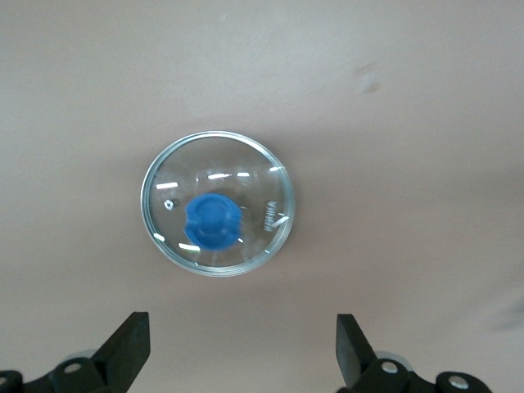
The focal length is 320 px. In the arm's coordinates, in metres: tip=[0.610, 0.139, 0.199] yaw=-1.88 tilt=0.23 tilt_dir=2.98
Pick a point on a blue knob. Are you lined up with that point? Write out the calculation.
Blue knob: at (211, 228)
Where the gripper would land: (249, 196)
Offset right in the image ~ -0.039 m
Offset up in the image ~ -0.020 m
Image right, in the arm's axes = (cos(yaw), sin(yaw)) = (cos(-1.88), sin(-1.88)) = (-0.304, -0.953)
Image up, in the arm's axes = (-sin(yaw), cos(yaw)) = (0.953, -0.304)
Move = offset right * image right + offset up * image up = -0.039 * (-0.304, -0.953) + (-0.020) * (0.953, -0.304) = (-0.007, 0.043) m
New position = tip + move = (0.610, 0.139) + (-0.007, 0.043) = (0.603, 0.182) m
Length of the move = sqrt((-0.007)**2 + 0.043**2) = 0.044 m
Lined up (within 0.02 m)? 0.044 >= 0.02, so no
